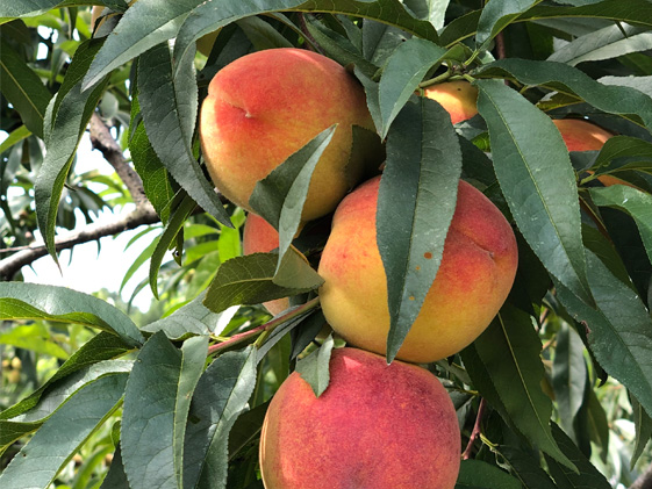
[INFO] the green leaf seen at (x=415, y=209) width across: 28 millimeters
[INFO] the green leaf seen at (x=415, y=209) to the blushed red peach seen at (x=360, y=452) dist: 98 millimeters
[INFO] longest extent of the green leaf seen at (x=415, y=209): 99 millimeters
